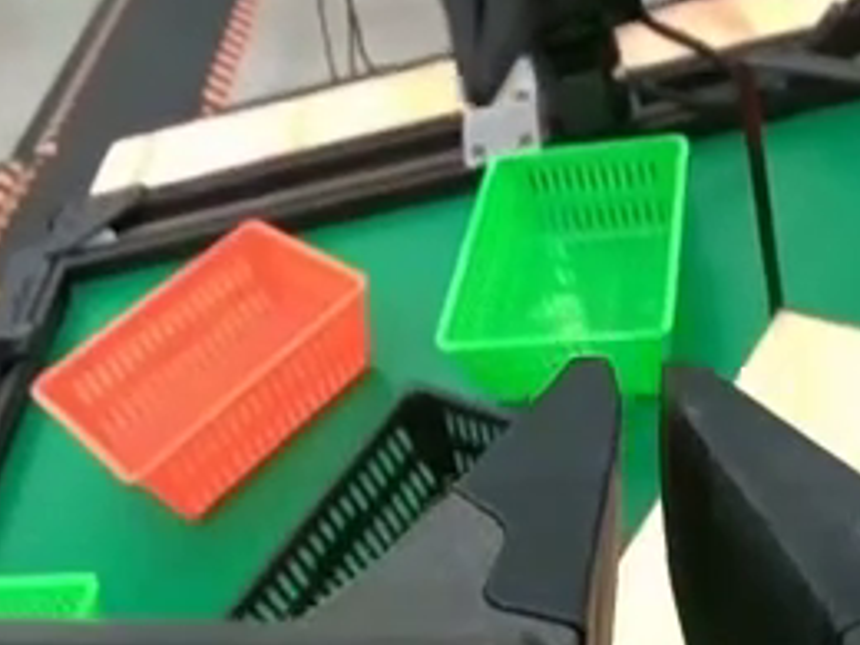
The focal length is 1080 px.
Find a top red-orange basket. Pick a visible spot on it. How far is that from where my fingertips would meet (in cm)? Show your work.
Where the fingertips would meet: at (638, 420), depth ≈ 11.0 cm
Top red-orange basket: at (157, 385), depth ≈ 59.0 cm
Ahead = object depth − fingertip depth = 59.0 − 11.0 = 48.0 cm
Right of the fingertips ≈ -22.0 cm
Down from the fingertips ≈ 6.5 cm
Straight-line distance = √(ahead² + right² + down²) = √(48.0² + (-22.0)² + 6.5²) = 53.2 cm
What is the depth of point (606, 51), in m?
0.666
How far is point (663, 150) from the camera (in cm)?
59.3
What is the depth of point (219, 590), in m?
0.496
